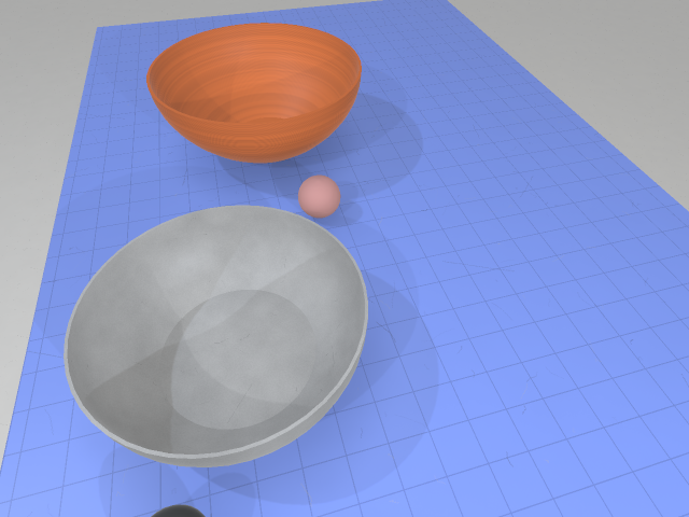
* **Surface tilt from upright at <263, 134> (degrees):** 8
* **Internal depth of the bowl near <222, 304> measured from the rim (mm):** 53
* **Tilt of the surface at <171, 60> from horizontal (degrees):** 82
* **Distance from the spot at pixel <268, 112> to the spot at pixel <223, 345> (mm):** 277
